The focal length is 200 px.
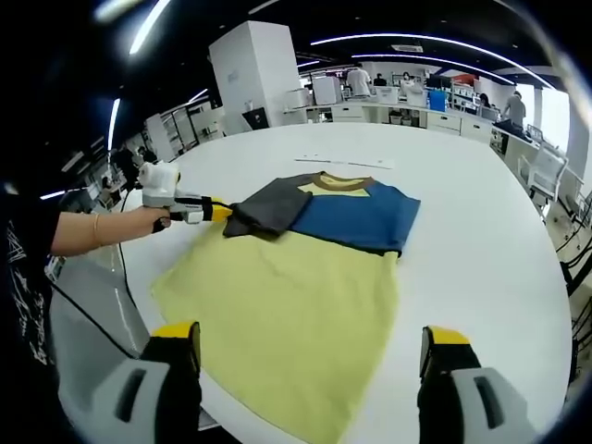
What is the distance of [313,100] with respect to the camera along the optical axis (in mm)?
2221

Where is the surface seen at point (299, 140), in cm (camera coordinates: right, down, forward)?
(-3.0, -41.5, 77.6)

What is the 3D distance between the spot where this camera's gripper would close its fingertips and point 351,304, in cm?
8.8

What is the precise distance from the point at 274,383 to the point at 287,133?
41.64 inches

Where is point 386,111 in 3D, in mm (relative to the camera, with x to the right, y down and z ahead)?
(1912, -2962, 3676)

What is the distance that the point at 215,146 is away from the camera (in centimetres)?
122.8

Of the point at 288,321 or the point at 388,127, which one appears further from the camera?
the point at 388,127

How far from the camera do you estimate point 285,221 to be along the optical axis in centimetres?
33.0

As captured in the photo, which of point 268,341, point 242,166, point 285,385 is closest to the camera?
point 285,385

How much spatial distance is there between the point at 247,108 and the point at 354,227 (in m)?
3.11

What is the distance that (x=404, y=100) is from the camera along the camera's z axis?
5.956 feet

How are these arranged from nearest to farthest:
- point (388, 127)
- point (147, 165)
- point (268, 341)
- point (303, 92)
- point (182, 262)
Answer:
point (268, 341), point (147, 165), point (182, 262), point (388, 127), point (303, 92)

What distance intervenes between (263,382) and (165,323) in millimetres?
181

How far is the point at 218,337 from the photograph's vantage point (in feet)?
0.64

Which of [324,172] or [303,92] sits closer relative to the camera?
[324,172]

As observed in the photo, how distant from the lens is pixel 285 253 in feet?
0.93

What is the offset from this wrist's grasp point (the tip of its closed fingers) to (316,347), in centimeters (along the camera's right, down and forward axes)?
(-0.1, 5.8, 4.6)

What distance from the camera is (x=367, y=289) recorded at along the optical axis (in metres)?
0.21

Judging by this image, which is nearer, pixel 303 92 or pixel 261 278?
pixel 261 278

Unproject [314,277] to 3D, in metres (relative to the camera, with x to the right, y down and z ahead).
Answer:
(0.010, 0.053, 0.242)

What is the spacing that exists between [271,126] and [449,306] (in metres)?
3.02

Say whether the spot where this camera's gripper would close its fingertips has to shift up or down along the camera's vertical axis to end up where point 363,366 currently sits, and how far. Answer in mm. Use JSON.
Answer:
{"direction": "down", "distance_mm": 69}

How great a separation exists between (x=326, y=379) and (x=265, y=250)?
0.20m

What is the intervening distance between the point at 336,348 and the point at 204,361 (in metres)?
0.15

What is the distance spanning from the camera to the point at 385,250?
0.798 feet

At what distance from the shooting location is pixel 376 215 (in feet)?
1.00

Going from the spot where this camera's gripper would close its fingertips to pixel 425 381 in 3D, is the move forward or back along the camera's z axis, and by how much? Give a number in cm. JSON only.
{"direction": "back", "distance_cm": 7.0}
